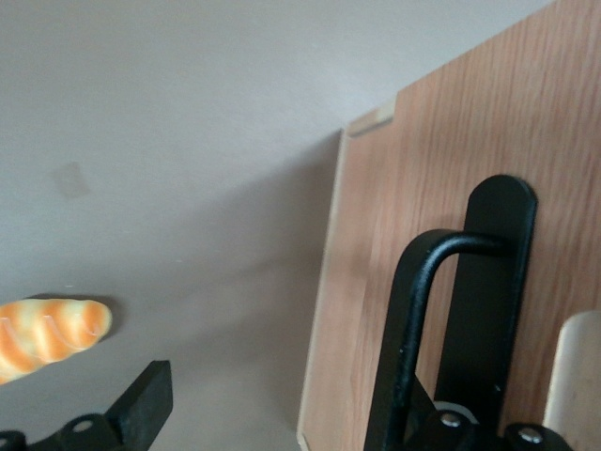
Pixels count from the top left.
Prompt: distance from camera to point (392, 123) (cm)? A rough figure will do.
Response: It's about 26 cm away.

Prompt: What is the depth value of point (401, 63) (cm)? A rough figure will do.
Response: Its depth is about 38 cm.

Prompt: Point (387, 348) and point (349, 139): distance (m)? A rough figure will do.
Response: Estimated: 0.26 m.

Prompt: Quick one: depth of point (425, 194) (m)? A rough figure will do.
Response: The camera is 0.21 m from point (425, 194).

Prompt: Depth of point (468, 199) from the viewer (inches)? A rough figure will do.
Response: 7 in.

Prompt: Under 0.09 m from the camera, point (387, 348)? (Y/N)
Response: N

